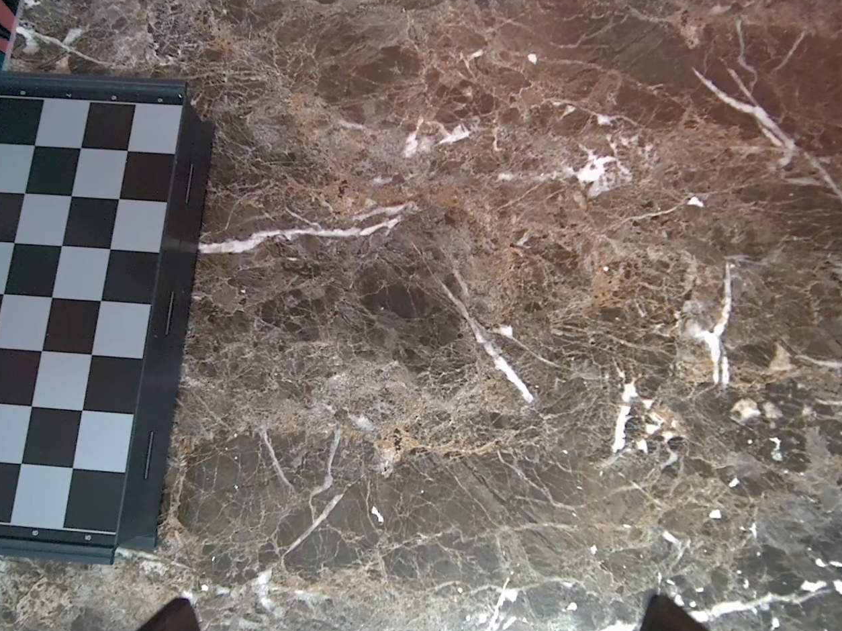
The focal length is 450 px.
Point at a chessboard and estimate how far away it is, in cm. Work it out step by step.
Position in the image: (53, 309)
Endpoints: (11, 552), (79, 78)
Apparent span = sqrt((79 - 11)**2 + (552 - 78)**2) = 479 px
Physical span ~ 24.5 cm
Depth = focal length * physical span / apparent span = 450 * 24.5 / 479 = 23.0 cm
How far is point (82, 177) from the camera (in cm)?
25.3
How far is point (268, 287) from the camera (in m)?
0.280
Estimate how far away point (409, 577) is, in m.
0.252
